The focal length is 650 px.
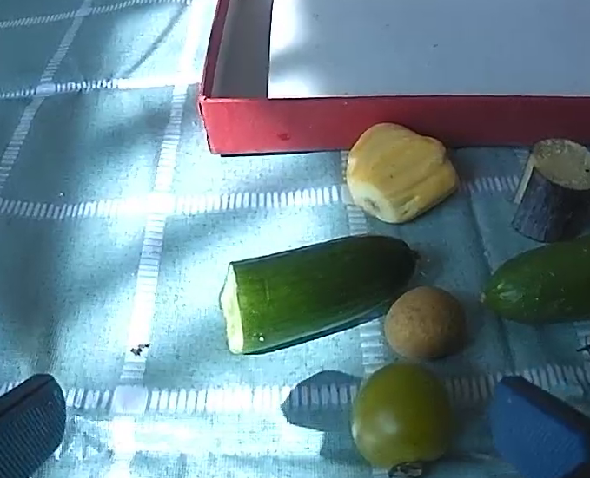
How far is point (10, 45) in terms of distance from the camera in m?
0.414

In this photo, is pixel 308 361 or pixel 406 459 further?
pixel 308 361

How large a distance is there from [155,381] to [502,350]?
132 mm

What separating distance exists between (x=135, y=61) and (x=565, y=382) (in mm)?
305

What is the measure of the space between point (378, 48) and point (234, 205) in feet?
0.477

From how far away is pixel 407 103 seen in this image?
0.287 metres

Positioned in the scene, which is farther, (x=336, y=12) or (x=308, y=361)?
(x=336, y=12)

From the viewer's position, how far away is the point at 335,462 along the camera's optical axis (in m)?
0.210

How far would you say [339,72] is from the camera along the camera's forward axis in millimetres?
357

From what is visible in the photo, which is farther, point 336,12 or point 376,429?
point 336,12

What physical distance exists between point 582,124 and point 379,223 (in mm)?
116

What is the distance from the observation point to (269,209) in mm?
296

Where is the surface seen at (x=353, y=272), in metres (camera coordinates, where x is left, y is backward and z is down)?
(-0.021, -0.236, 0.012)

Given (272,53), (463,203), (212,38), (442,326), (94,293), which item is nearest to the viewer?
(442,326)

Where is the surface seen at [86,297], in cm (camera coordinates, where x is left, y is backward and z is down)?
(8.8, -26.4, 2.5)

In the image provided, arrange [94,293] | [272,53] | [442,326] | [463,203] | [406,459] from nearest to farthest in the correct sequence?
1. [406,459]
2. [442,326]
3. [94,293]
4. [463,203]
5. [272,53]

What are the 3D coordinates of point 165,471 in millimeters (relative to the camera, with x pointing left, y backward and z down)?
(44, -210, 80)

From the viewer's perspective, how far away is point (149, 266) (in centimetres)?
27.5

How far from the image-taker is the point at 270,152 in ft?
1.049

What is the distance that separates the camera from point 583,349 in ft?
0.701

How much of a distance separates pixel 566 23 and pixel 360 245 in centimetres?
25.4

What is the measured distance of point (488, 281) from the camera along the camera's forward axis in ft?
0.854

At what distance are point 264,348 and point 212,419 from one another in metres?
0.032
